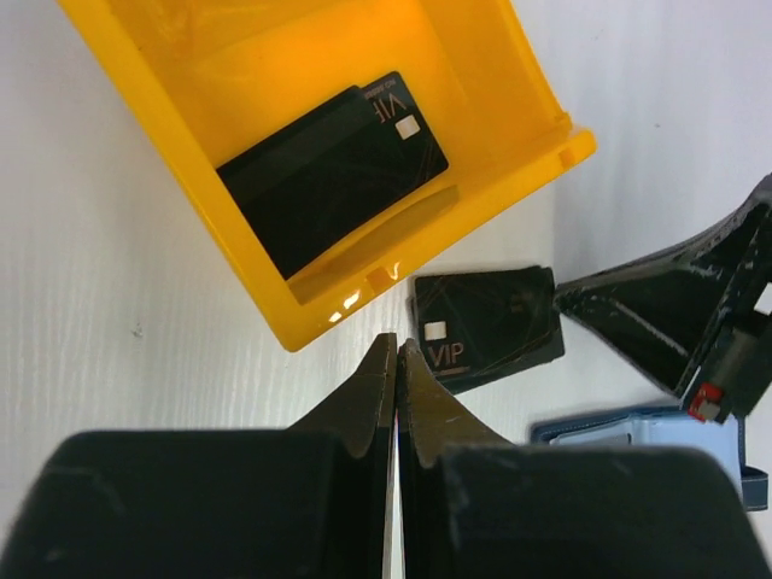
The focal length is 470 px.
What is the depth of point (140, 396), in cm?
18.8
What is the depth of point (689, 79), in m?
0.317
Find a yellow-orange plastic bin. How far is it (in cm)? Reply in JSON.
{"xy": [212, 75], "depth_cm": 19.5}
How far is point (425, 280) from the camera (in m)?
0.237
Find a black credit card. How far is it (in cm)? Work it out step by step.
Position in the image: (355, 156)
Edges: (303, 116), (369, 220)
Size in the image = √((369 − 303)² + (220 − 116)²) = 123 px
Actual size ≈ 5.4 cm
Distance from the camera = focal length × actual size / size in the image = 470 × 5.4 / 123 = 20.6 cm
